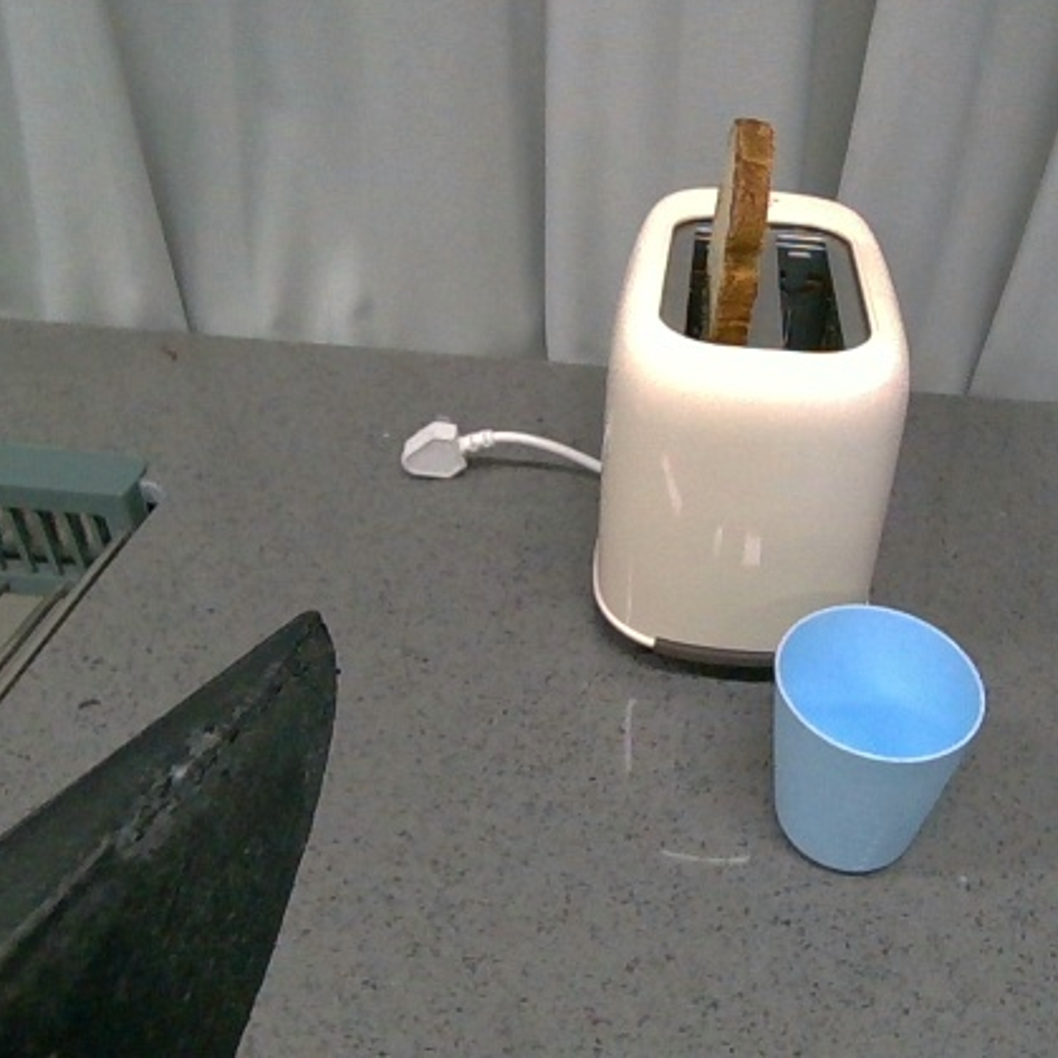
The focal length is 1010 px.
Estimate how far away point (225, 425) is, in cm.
64.9
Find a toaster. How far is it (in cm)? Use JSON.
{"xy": [748, 458], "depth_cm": 41.2}
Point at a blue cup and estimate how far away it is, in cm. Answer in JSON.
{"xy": [877, 693], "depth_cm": 42.3}
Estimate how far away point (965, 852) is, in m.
0.41
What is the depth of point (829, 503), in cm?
42.7
